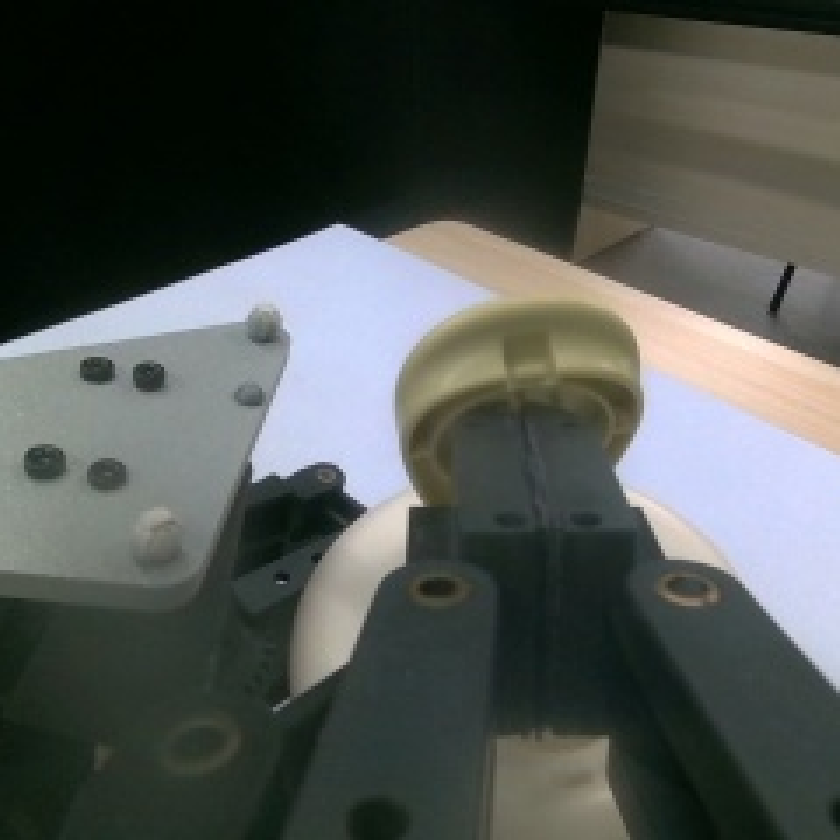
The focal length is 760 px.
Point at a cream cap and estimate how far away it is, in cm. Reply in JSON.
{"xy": [519, 376], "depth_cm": 10.3}
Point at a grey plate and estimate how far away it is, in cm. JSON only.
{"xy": [5, 463], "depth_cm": 8.6}
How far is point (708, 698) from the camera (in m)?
0.06
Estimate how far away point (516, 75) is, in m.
1.16
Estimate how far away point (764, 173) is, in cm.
138.0
